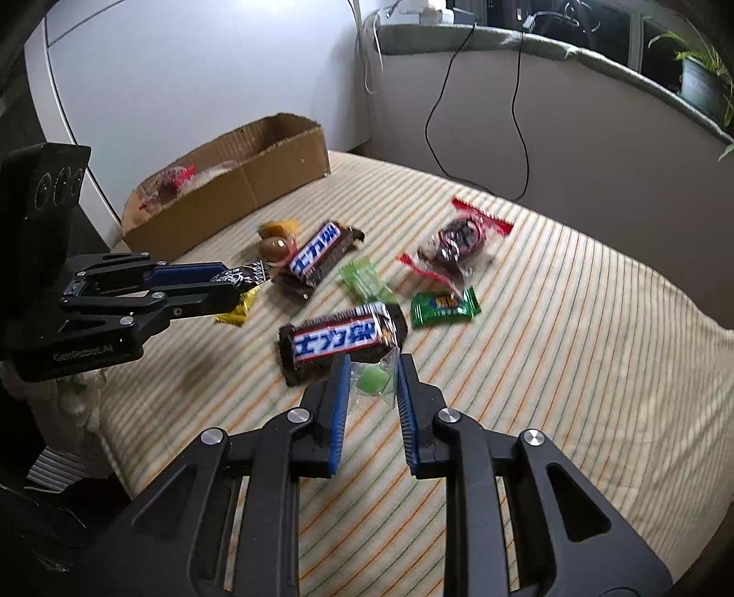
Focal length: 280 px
In this picture, how far from the camera is pixel column 315, row 235? Tell me briefly.
=> Roughly 22.1 centimeters from the viewpoint.
Which object, pixel column 524, row 192 or pixel column 161, row 109, has more distance to the camera? Tell me briefly.
=> Pixel column 524, row 192 lies farther out.
For this image, is pixel column 198, row 145 less than 80 centimeters away from the camera?
=> Yes.
